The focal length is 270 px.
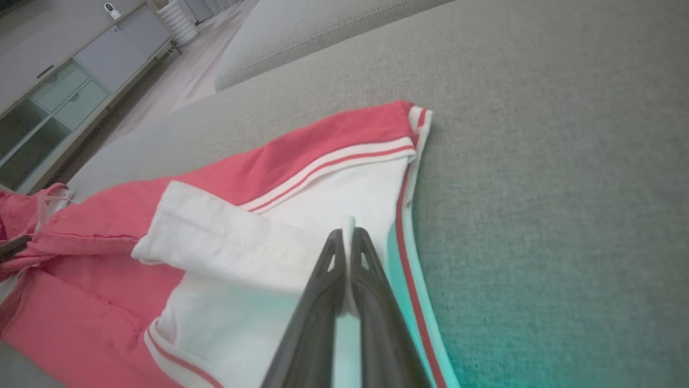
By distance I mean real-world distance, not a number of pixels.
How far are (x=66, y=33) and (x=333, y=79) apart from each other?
3139 mm

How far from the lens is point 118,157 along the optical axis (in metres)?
0.385

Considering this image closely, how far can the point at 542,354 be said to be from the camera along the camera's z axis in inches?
3.59

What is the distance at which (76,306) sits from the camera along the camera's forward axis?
0.194 metres

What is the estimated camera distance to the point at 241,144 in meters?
0.236

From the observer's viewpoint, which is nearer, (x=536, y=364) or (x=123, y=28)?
(x=536, y=364)

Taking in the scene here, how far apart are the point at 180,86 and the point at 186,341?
2.342 metres

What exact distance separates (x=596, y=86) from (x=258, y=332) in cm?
21.7

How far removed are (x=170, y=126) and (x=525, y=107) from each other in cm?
40.6

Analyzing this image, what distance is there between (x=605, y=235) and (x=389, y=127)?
107 mm

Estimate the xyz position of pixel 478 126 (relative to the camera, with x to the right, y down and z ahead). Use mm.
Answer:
(76, -50, 148)

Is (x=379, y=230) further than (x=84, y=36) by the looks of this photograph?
No

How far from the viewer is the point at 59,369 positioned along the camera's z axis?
0.171 metres

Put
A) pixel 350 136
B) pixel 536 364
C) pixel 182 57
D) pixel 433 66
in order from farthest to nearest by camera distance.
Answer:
pixel 182 57 > pixel 433 66 > pixel 350 136 > pixel 536 364

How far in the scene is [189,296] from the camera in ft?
0.454

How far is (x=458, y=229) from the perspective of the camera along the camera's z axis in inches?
4.83

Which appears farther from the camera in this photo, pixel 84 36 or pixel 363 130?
pixel 84 36

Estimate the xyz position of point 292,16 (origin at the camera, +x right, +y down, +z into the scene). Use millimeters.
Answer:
(-102, -391, 511)

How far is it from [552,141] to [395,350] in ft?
0.437

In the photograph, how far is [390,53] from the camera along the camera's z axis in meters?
0.233

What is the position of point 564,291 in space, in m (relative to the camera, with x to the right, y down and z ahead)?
(0.083, 0.029, 0.097)

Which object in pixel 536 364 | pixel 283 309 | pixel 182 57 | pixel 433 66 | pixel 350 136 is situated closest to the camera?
pixel 536 364

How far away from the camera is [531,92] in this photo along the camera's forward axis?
0.148m
